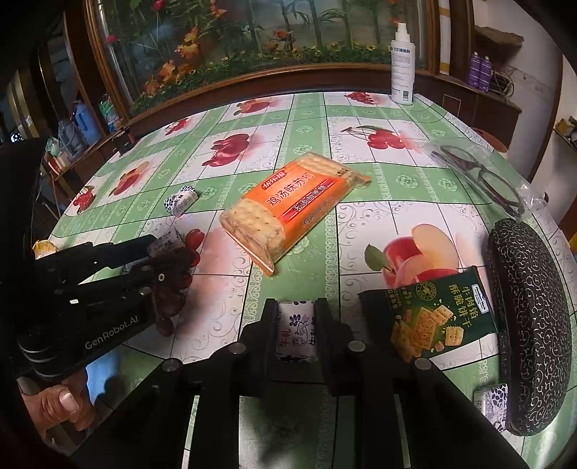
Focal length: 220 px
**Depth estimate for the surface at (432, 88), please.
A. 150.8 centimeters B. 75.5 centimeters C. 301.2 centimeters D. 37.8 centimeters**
B

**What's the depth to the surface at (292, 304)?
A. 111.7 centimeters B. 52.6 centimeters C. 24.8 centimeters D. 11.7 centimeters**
D

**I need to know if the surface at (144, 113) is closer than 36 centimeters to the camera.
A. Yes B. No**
B

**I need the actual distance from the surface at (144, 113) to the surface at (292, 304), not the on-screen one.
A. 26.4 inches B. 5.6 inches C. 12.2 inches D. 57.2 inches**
D

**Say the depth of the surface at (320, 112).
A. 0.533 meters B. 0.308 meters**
B

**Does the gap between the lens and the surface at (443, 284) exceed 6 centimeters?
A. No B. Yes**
B

